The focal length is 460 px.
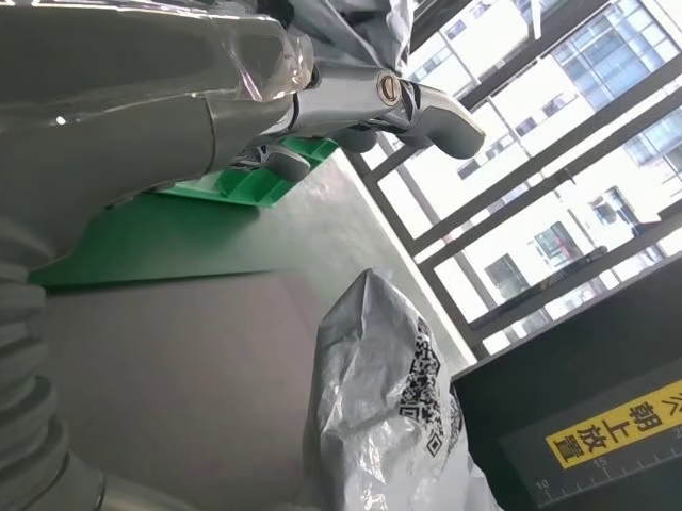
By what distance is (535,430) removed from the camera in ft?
0.919

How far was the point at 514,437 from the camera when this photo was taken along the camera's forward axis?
11.29 inches

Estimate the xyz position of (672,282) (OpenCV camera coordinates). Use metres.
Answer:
(0.184, 0.015, 0.245)

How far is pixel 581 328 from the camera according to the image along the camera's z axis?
0.269 m

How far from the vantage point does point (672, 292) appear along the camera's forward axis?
0.244 metres

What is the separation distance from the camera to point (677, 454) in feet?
0.791

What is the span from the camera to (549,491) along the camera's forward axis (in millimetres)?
275

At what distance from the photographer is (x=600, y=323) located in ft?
0.865

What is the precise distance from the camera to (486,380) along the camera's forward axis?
298 millimetres

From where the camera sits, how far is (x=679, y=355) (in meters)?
0.242
